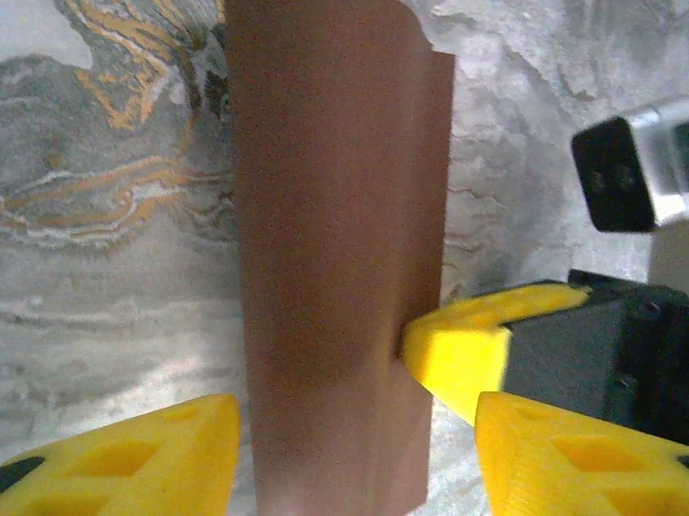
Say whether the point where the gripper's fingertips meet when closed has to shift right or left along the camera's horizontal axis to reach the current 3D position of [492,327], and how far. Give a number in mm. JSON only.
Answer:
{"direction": "right", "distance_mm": 42}

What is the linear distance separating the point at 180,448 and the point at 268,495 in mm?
65

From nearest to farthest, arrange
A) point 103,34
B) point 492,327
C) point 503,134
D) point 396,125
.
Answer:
point 103,34 → point 396,125 → point 492,327 → point 503,134

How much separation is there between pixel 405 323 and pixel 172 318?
78 mm

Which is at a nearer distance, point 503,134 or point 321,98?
point 321,98

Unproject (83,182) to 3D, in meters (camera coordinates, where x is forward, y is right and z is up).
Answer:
(0.085, -0.054, 0.016)

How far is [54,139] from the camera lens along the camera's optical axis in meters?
0.08

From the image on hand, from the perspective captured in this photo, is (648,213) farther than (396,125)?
Yes

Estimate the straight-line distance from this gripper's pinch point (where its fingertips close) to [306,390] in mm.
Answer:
18

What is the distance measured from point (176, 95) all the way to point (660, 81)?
28.1 centimetres

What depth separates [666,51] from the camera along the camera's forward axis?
0.801 ft

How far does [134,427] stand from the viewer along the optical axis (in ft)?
0.24

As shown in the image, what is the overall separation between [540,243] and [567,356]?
0.304 ft

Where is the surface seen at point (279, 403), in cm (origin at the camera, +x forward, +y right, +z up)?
(10.8, -1.8, -3.7)

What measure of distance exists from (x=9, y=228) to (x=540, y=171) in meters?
0.19

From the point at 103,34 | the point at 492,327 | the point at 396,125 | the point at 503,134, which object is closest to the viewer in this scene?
the point at 103,34

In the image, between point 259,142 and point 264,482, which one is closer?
point 259,142

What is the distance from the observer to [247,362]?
4.49 inches

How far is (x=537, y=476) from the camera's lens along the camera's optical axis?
0.211ft

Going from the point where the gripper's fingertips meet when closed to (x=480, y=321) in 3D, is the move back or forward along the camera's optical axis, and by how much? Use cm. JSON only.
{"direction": "forward", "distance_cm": 4.4}

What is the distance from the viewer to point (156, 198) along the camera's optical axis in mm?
95

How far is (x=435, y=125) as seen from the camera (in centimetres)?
14.1

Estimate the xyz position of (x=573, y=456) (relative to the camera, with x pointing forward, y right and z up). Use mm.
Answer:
(71, 38, -34)

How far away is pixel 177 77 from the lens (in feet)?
0.30

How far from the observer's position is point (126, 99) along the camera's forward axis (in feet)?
0.28

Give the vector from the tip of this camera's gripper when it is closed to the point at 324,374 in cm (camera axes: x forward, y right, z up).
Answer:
(1.3, -0.8, 0.6)

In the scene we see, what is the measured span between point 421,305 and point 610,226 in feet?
0.26
